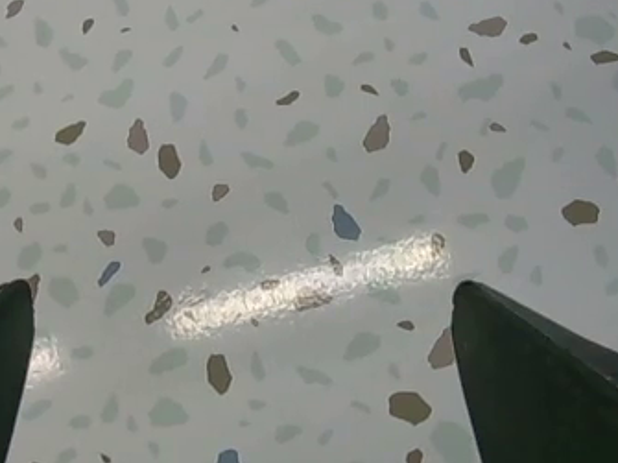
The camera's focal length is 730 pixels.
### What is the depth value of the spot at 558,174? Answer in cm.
39.8 centimetres.

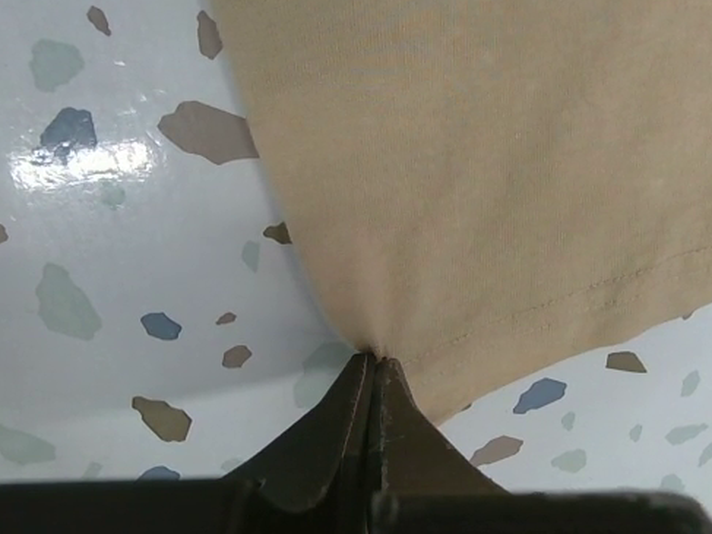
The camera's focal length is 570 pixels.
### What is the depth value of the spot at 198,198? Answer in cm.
13.3 centimetres.

